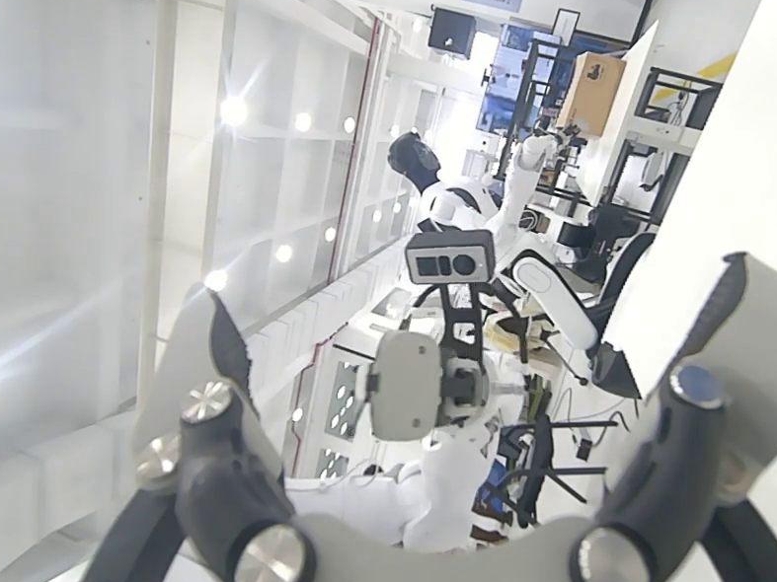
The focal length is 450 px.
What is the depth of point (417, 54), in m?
6.214
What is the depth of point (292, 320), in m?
5.484
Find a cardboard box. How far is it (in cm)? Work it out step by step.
Position in the image: (596, 74)
Opposite edges: (579, 128), (602, 55)
Size in the image = sqrt((602 - 579)^2 + (128 - 55)^2) = 77 px
Physical size: about 26.9 cm
Distance = focal length * physical size / size in the image = 450 * 26.9 / 77 = 157.2 cm
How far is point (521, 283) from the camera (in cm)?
192.9
